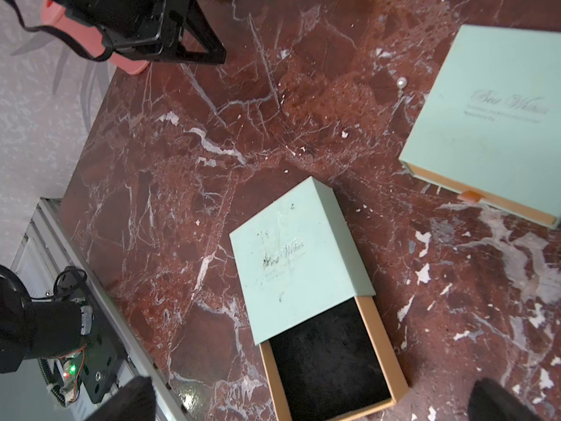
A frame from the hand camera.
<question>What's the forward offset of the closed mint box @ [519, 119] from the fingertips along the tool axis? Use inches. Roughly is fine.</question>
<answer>Looking down the gripper's axis, the fingertips are behind the closed mint box @ [519, 119] by 5 in.</answer>
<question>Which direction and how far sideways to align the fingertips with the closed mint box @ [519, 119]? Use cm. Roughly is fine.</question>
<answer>The sideways correction needed to align the end effector with the closed mint box @ [519, 119] is 12 cm to the right.</answer>
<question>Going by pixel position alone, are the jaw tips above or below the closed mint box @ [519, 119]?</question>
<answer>In the image, the jaw tips are below the closed mint box @ [519, 119].</answer>
